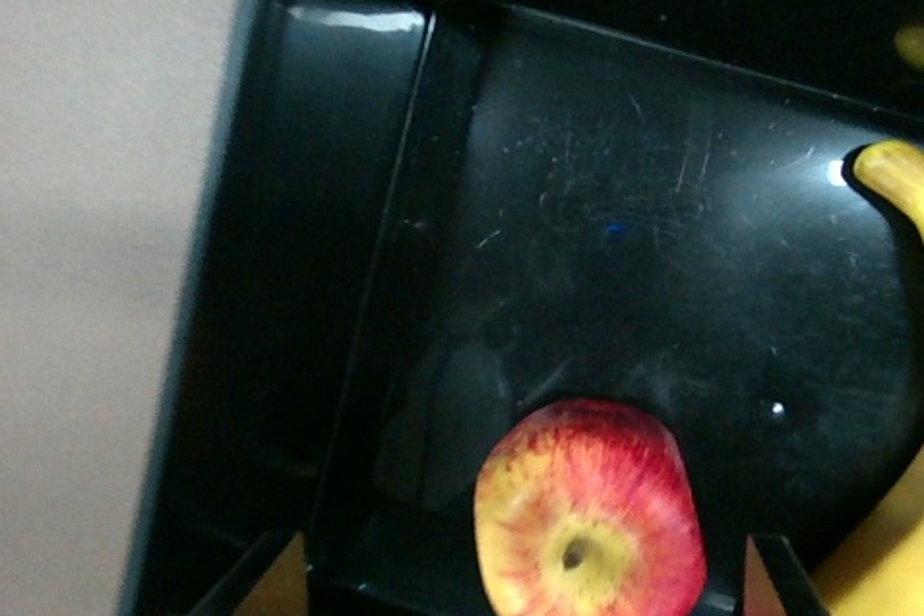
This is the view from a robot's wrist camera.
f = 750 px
* **left/right shift for the small round red-yellow apple seen at column 591, row 554:** Right 1.5 centimeters.
* **depth reading for the small round red-yellow apple seen at column 591, row 554:** 20.3 centimeters.
